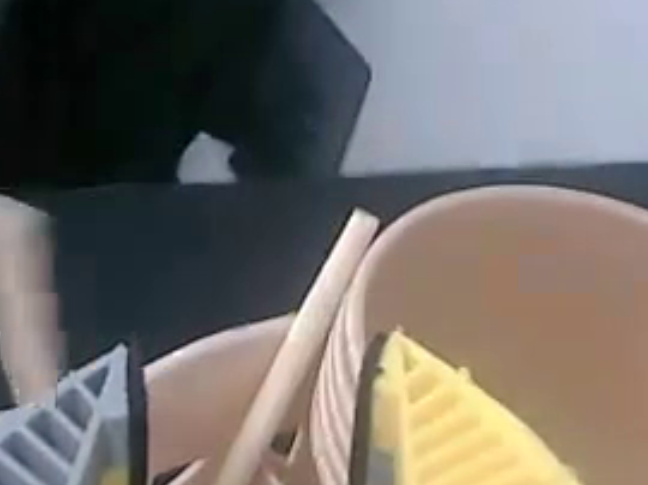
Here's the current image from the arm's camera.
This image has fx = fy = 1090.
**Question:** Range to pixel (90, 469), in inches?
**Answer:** 4

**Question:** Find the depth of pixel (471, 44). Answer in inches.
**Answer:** 36

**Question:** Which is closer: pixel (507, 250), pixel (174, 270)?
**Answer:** pixel (507, 250)

